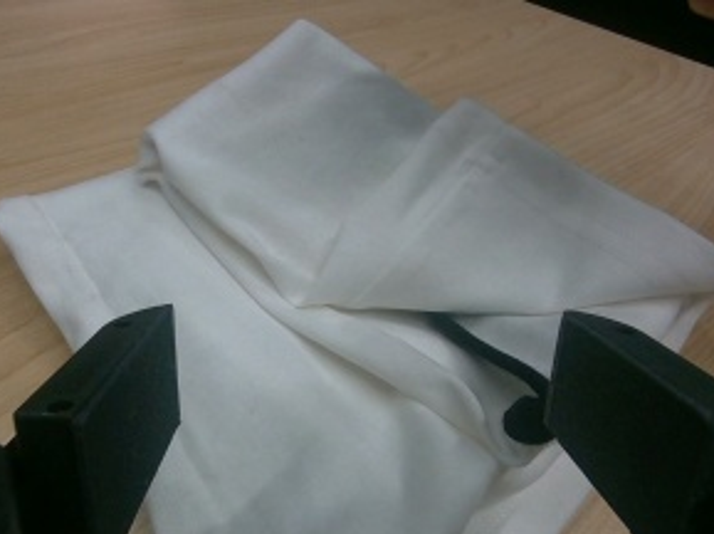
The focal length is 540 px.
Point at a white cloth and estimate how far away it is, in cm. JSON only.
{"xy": [324, 211], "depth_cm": 17.3}
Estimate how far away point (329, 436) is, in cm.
11.6
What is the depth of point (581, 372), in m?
0.086
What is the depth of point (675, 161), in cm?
30.3
